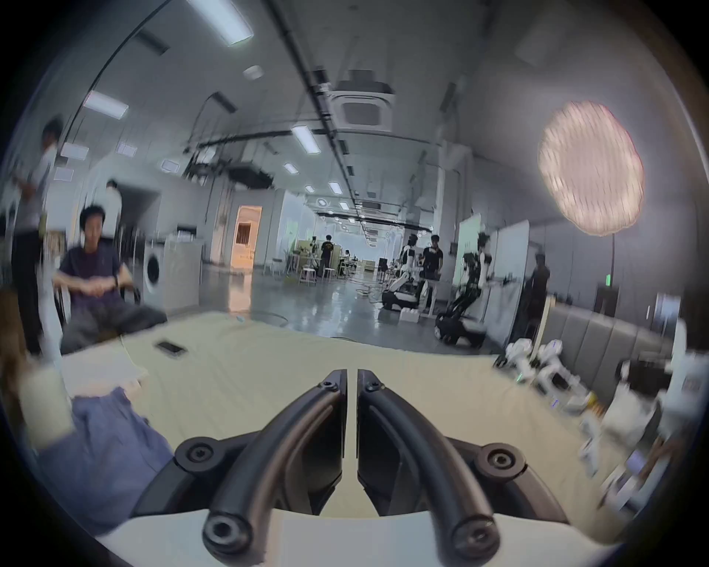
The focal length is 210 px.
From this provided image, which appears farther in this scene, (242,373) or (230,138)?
(230,138)

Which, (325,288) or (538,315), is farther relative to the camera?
(325,288)

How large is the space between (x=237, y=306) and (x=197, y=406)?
266.0cm

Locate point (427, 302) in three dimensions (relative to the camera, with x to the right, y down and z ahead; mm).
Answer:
(1522, 391, 4204)

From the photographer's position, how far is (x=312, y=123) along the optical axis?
12.698 ft

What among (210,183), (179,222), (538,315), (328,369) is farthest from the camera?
(210,183)

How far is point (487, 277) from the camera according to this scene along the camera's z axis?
252.1 cm

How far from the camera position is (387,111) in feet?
8.078

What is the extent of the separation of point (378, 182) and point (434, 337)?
5.903 m

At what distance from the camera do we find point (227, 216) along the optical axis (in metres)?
6.137

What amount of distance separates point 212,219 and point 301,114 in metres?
4.434

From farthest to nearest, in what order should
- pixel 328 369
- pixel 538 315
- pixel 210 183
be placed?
pixel 210 183 > pixel 538 315 > pixel 328 369

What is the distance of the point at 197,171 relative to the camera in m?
4.876

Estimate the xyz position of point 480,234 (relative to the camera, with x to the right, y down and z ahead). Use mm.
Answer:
(1725, -685, 2506)

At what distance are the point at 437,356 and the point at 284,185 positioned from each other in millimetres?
7284

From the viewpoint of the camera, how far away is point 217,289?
133.70 inches

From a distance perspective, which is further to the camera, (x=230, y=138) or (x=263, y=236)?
(x=263, y=236)

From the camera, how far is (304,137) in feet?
12.053

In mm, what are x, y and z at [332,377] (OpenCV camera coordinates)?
(-11, 46, 96)

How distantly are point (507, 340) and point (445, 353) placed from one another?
1037 millimetres

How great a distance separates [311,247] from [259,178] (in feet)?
9.698

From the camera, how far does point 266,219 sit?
616.1cm

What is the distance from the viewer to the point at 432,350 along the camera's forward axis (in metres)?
2.272
